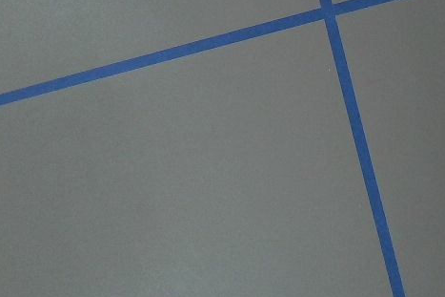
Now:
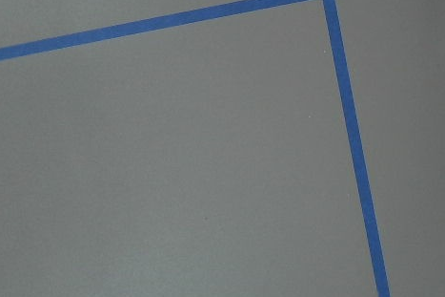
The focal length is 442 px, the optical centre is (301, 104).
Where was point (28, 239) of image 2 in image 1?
[67, 257]
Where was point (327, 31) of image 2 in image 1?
[330, 50]
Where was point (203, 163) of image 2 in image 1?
[221, 181]
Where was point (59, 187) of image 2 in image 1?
[92, 209]
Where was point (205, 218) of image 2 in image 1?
[226, 233]
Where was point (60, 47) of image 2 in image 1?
[87, 80]
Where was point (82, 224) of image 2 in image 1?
[114, 243]
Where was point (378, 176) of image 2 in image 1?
[388, 186]
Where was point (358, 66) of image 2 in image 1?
[363, 82]
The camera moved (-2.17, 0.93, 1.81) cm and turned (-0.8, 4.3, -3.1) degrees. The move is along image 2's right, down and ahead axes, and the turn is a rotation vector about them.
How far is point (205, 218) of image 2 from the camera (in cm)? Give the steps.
Match in image 1: (226, 233)
Lens distortion: small
With the camera's turn undone = (226, 233) rotated by (0.8, -4.3, 3.1) degrees = (185, 223)
Shift in x = 185 - 205 = -20 px
Pixels from centre = 185 - 301 = -116 px
Depth = (focal length * move right - pixels from centre * move ahead) / shift = (442 * (-2.17) - (-116) * 1.81) / (-20) = (-959.14 - (-209.96)) / (-20) = -749.18 / (-20) = 37.5 cm
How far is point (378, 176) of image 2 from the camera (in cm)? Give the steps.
Match in image 1: (388, 186)
Lens distortion: small
With the camera's turn undone = (388, 186) rotated by (0.8, -4.3, 3.1) degrees = (350, 182)
Shift in x = 350 - 378 = -28 px
Pixels from centre = 350 - 301 = 49 px
Depth = (focal length * move right - pixels from centre * move ahead) / shift = (442 * (-2.17) - 49 * 1.81) / (-28) = (-959.14 - 88.69) / (-28) = -1047.83 / (-28) = 37.4 cm
